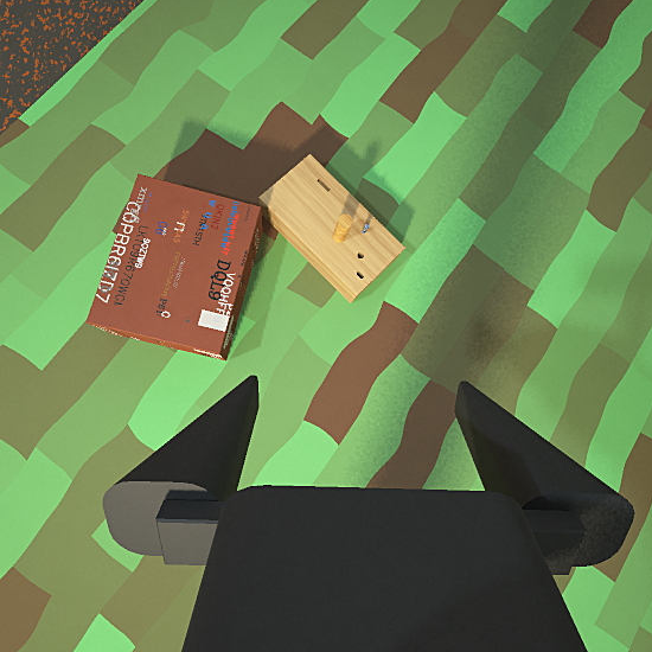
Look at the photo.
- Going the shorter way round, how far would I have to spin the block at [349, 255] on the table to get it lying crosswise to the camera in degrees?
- ~45°
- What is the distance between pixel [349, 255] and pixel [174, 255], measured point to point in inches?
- ~6.8 inches
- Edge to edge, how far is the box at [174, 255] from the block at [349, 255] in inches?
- ~0.5 inches
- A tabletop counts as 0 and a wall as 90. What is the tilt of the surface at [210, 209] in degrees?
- ~0°
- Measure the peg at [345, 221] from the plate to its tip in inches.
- ~1.6 inches
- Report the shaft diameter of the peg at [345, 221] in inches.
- ~0.6 inches
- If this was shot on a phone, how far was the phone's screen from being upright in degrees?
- ~78°
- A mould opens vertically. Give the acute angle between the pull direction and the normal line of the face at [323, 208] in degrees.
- ~0°
